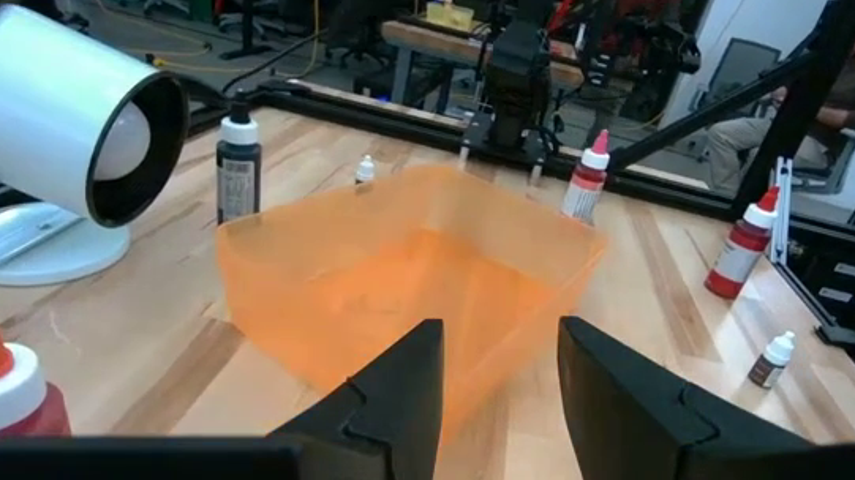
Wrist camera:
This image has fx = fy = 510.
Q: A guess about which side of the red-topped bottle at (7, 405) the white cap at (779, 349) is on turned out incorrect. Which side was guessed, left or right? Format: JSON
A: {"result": "left"}
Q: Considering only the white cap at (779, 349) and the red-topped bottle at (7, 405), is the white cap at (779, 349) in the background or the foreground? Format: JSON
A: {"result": "the background"}
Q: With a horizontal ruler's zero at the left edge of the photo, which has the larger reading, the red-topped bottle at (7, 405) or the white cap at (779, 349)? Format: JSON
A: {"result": "the white cap"}
